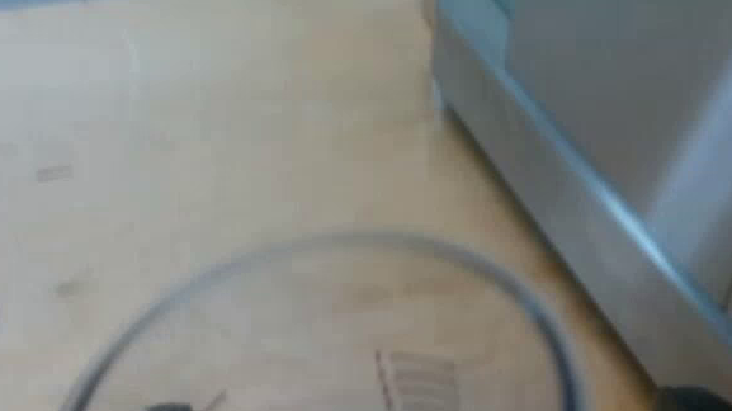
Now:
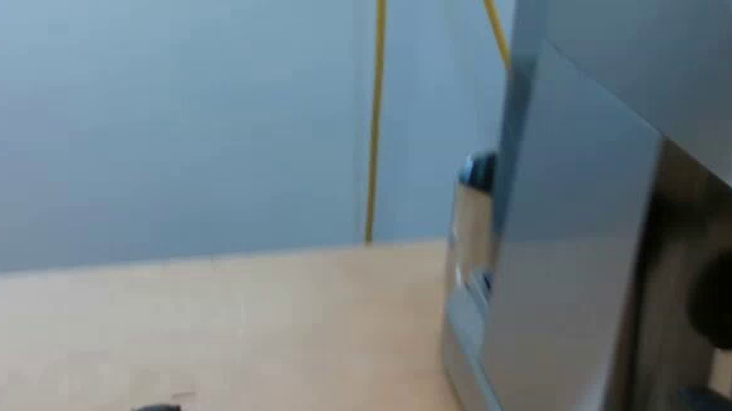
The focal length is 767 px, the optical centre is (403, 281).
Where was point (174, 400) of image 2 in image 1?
[42, 178]
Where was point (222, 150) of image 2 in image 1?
out of view
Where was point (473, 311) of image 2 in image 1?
out of view
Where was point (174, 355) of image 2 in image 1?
[38, 121]
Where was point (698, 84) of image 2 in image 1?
out of view
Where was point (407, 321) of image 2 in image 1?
[378, 57]
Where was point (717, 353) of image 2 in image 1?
out of view
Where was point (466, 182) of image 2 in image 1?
out of view
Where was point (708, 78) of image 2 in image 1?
out of view
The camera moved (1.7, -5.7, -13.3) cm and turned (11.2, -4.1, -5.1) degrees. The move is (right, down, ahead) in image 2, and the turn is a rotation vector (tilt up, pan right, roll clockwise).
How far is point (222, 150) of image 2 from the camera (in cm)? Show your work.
Match in image 1: out of view, so can't triangulate
Depth: about 98.7 cm
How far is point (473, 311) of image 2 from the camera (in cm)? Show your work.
Match in image 1: out of view, so can't triangulate
Depth: about 41.5 cm
